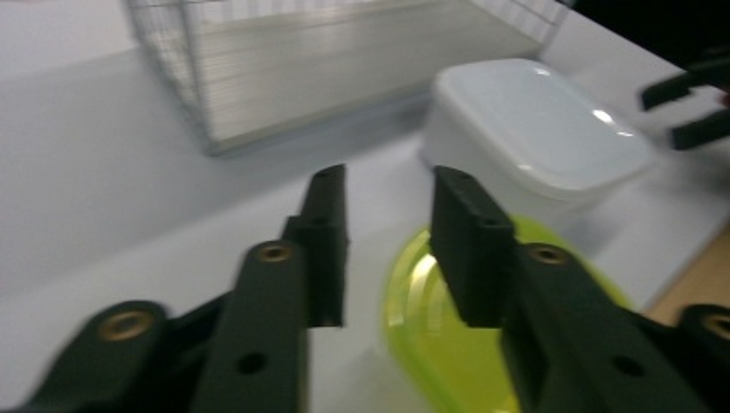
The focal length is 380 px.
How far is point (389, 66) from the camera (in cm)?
34.1
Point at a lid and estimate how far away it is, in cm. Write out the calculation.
Position in the image: (562, 143)
Opposite edges: (457, 68), (614, 183)
Size in pixels = √((614 − 457)² + (183 − 68)²) = 195 px
Physical size ≈ 12.5 cm
Depth = focal length × physical size / size in pixels = 380 × 12.5 / 195 = 24.4 cm
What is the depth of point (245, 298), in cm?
6.4
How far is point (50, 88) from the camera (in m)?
0.266
